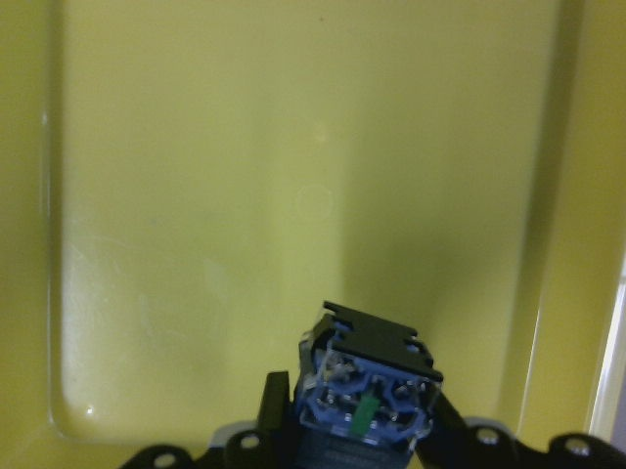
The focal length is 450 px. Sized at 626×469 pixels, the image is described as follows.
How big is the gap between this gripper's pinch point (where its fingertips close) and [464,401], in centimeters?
8.1

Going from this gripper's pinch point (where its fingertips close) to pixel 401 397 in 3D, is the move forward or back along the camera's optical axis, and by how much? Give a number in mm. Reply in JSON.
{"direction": "back", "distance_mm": 46}

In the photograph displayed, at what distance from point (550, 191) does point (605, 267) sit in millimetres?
39

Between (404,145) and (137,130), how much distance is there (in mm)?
109

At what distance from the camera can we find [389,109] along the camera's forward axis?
0.188 metres

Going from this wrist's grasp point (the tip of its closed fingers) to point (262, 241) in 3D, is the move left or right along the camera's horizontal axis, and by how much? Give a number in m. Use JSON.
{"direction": "left", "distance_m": 0.034}

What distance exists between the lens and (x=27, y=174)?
172 mm

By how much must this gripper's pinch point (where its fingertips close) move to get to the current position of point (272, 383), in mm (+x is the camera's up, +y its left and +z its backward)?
(12, 25, 21)

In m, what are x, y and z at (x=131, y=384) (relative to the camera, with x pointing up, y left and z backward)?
(-0.066, 0.080, -0.198)

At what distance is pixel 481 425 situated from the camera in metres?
0.112

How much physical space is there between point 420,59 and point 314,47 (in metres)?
0.043

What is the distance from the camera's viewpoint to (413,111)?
189mm

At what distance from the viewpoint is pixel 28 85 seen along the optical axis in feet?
0.554

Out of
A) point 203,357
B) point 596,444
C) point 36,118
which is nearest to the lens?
point 596,444

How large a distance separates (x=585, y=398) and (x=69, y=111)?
0.782ft

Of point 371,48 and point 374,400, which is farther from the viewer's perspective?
point 371,48

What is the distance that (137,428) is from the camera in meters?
0.202

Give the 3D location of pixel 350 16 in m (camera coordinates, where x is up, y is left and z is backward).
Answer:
(0.087, -0.014, -0.181)

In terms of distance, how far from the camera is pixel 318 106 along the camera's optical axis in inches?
7.30

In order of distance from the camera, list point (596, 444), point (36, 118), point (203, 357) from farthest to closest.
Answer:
1. point (203, 357)
2. point (36, 118)
3. point (596, 444)

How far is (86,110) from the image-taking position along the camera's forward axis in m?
0.179

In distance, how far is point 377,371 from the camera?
0.376 feet

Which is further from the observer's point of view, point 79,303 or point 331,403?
point 79,303

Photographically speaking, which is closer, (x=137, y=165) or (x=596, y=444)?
(x=596, y=444)

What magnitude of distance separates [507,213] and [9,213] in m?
0.199

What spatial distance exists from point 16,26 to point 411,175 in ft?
0.521

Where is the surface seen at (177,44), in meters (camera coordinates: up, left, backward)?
(0.074, 0.054, -0.177)
